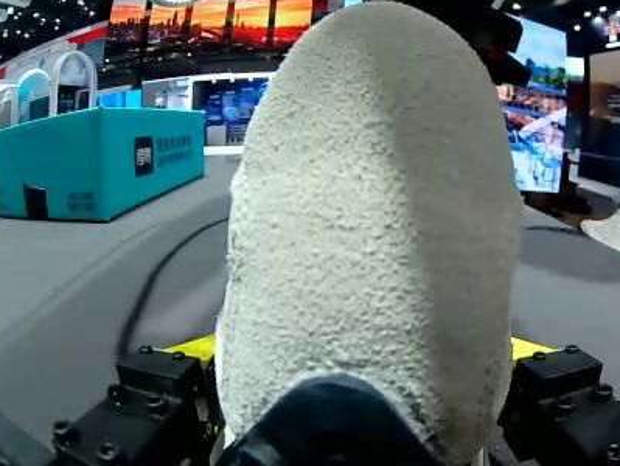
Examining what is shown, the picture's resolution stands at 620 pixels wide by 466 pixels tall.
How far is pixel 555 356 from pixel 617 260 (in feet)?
0.980

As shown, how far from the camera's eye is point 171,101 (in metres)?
4.921

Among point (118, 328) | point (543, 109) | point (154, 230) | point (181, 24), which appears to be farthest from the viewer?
point (181, 24)

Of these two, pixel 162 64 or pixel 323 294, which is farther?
pixel 162 64

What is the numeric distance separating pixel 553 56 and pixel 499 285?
10.129 ft

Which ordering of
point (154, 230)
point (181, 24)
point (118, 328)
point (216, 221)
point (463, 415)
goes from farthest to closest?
1. point (181, 24)
2. point (216, 221)
3. point (154, 230)
4. point (118, 328)
5. point (463, 415)

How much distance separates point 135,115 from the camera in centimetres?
39.8

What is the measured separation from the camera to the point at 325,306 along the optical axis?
0.055 meters

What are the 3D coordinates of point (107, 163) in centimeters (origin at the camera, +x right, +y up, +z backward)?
(-25.8, 8.0, -35.1)

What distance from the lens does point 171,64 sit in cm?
472.9

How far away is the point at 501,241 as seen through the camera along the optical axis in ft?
0.181

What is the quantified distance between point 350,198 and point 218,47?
5.696m

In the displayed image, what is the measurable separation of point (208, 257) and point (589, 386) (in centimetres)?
27.1

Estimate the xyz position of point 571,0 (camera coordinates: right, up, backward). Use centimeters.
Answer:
(375.1, 357.9, -282.6)

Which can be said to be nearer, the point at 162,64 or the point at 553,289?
the point at 553,289

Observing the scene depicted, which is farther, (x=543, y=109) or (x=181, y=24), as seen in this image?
(x=181, y=24)

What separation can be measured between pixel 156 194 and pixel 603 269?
59.1cm

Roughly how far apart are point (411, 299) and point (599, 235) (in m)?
2.044

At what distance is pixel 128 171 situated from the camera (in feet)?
1.310

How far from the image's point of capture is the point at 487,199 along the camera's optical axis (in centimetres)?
5.5

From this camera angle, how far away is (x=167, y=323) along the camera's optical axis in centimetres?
17.7

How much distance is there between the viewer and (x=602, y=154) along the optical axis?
3.244 m

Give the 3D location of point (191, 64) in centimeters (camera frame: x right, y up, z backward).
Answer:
(-208.9, 271.5, -473.2)
